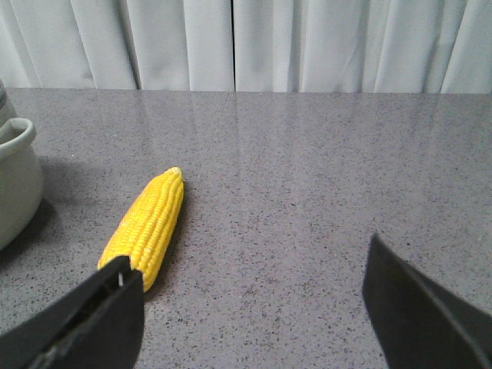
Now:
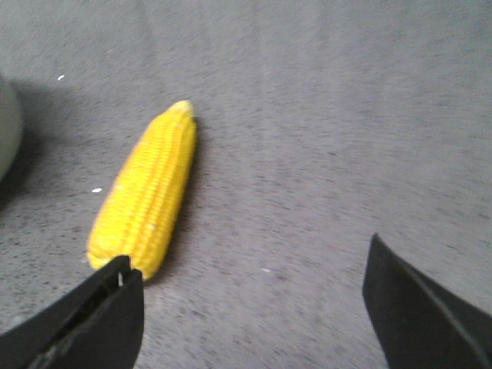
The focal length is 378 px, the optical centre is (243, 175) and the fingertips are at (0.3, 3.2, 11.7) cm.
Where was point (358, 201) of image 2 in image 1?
[312, 237]
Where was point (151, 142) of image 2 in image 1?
[150, 193]
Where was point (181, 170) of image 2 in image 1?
[172, 214]
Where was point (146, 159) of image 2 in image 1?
[146, 204]
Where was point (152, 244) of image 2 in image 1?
[148, 264]
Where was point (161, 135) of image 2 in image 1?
[158, 188]
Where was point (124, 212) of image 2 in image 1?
[127, 240]
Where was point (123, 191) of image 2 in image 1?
[127, 226]
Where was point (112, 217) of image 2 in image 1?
[118, 244]
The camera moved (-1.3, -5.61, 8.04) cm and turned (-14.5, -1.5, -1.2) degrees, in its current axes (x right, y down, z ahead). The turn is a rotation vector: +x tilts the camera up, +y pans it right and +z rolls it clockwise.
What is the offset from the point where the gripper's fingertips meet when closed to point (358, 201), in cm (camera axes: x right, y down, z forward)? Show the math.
Same point in image 1: (312, 237)
Lens distortion: small
Corrected for the turn = (312, 237) rotated by (14.5, 1.5, 1.2) degrees = (321, 142)
Shift in y = 142 - 201 = -59 px
Pixels from centre = 142 - 175 = -33 px
Depth = (focal length · move down - pixels from centre · move ahead) / shift = (378 · (-5.61) - (-33) · 8.04) / (-59) = (-2120.58 - (-265.32)) / (-59) = -1855.26 / (-59) = 31.4 cm
Right of the camera = (x - centre x) · depth / focal length = (358 - 243) · 31.4 / 378 = 9.6 cm
Down from the camera = (y - centre y) · depth / focal length = (201 - 175) · 31.4 / 378 = 2.2 cm
From the fingertips = (right, down, depth) - fingertips = (9.6, 2.2, 31.4) - (0.3, 3.2, 11.7) = (9.3, -1.0, 19.7) cm
Would closing now pinch that exact spot? no
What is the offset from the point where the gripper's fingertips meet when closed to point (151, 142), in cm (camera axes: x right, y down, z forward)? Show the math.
Same point in image 1: (150, 193)
Lens distortion: small
Corrected for the turn = (150, 193) rotated by (14.5, 1.5, 1.2) degrees = (159, 94)
Shift in y = 94 - 142 = -48 px
Pixels from centre = 94 - 175 = -81 px
Depth = (focal length · move down - pixels from centre · move ahead) / shift = (378 · (-5.61) - (-81) · 8.04) / (-48) = (-2120.58 - (-651.24)) / (-48) = -1469.34 / (-48) = 30.6 cm
Right of the camera = (x - centre x) · depth / focal length = (151 - 243) · 30.6 / 378 = -7.4 cm
Down from the camera = (y - centre y) · depth / focal length = (142 - 175) · 30.6 / 378 = -2.7 cm
From the fingertips = (right, down, depth) - fingertips = (-7.4, -2.7, 30.6) - (0.3, 3.2, 11.7) = (-7.7, -5.9, 18.9) cm
Would closing now pinch that exact spot? no
